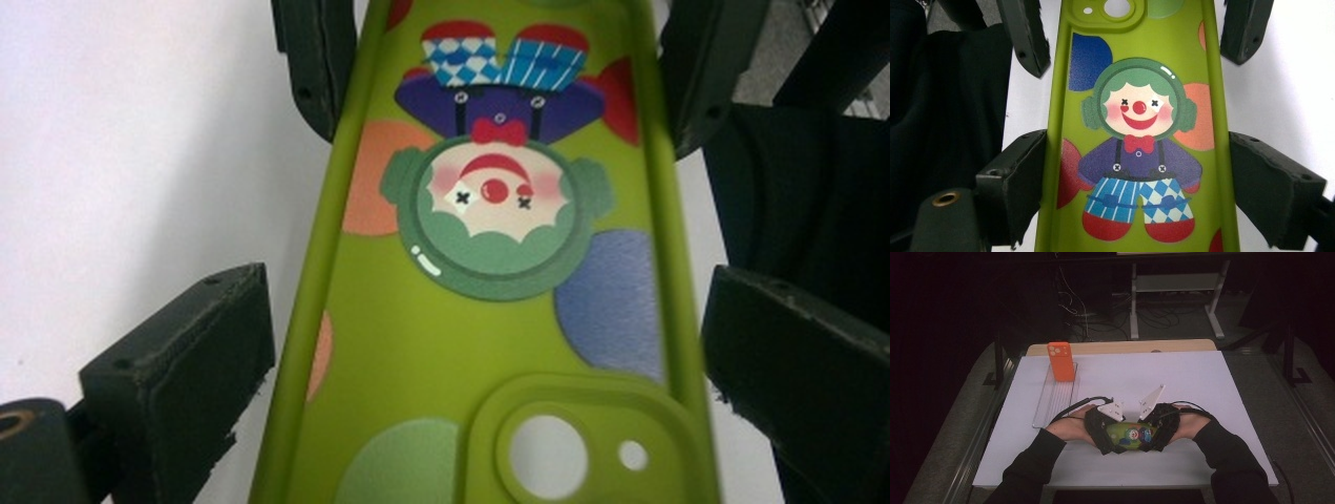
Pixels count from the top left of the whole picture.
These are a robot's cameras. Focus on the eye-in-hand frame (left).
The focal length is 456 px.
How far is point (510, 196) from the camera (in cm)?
9.0
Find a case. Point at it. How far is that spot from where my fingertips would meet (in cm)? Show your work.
Where the fingertips would meet: at (486, 278), depth ≈ 11.2 cm
Case: at (494, 316), depth ≈ 8.0 cm
Forward = object depth - fingertip depth = 8.0 - 11.2 = -3.2 cm
Right of the fingertips ≈ -0.2 cm
Down from the fingertips ≈ 0.5 cm
Distance = √(forward² + right² + down²) = √((-3.2)² + (-0.2)² + 0.5²) = 3.2 cm
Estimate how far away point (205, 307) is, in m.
0.069
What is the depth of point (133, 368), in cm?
5.5
